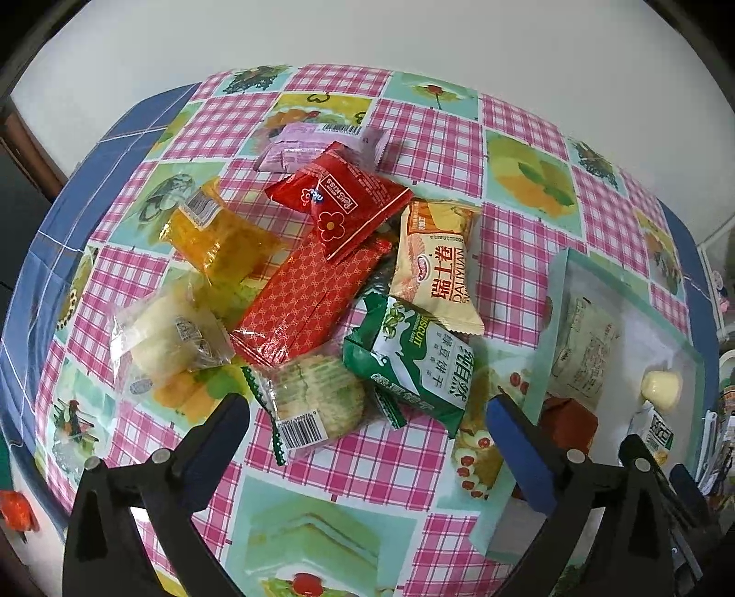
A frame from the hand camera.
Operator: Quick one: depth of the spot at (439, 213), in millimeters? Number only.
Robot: 179
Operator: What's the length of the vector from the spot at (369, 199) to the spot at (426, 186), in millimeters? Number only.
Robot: 78
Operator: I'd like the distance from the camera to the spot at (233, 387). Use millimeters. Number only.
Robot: 168
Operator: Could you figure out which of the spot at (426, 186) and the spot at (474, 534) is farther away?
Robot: spot at (426, 186)
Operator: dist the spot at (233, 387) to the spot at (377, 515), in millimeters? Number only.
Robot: 125
